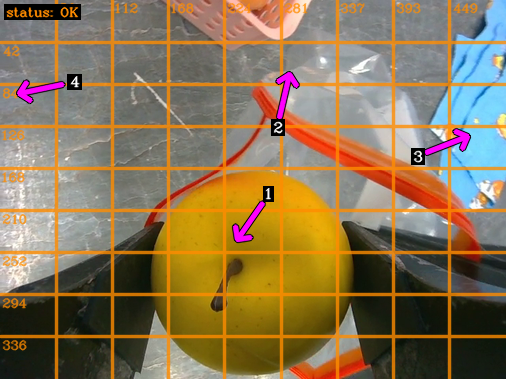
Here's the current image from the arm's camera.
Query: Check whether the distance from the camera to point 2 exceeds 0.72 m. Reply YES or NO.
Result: NO
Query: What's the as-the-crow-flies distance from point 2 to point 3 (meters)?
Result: 0.335 m
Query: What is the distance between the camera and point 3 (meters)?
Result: 0.474 m
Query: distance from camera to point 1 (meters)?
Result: 0.101 m
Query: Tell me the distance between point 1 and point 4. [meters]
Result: 0.220 m
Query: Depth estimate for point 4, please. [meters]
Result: 0.219 m
